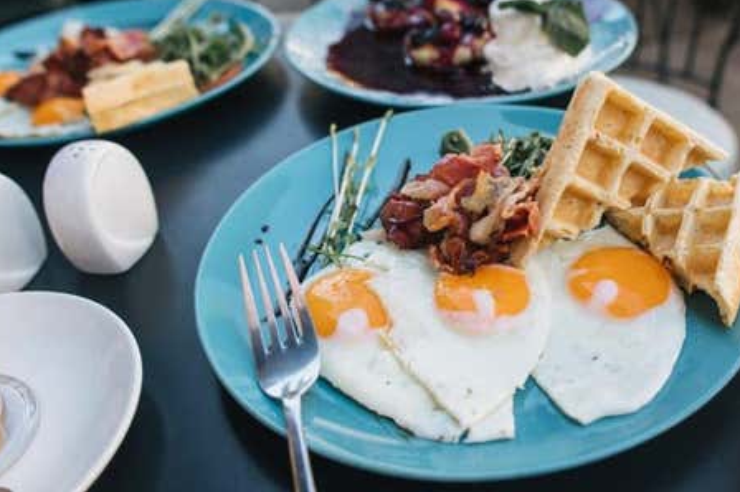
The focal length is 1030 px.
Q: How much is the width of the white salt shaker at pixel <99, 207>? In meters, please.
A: 0.054m
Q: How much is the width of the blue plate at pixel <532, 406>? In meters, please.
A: 0.221m
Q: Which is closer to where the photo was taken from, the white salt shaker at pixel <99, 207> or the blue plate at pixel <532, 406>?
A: The blue plate
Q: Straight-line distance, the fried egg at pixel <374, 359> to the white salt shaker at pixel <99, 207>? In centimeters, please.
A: 17.5cm
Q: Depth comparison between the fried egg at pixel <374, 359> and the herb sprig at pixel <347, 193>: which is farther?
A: The herb sprig
